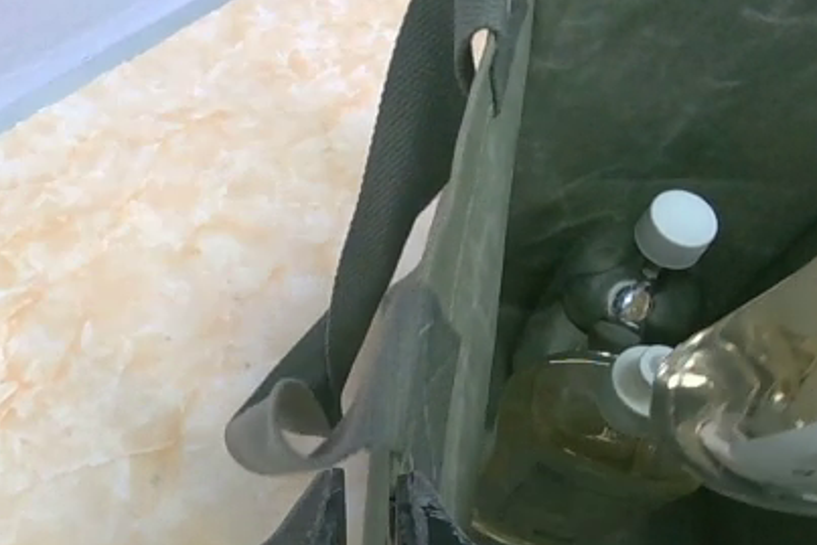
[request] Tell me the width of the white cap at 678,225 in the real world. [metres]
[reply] I'd estimate 0.029 m.
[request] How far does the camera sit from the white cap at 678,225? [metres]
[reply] Depth: 0.337 m.
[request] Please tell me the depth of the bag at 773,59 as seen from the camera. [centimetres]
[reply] About 29.6 cm.
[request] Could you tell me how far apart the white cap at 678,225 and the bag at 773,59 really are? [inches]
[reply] I'd say 2.8 in.
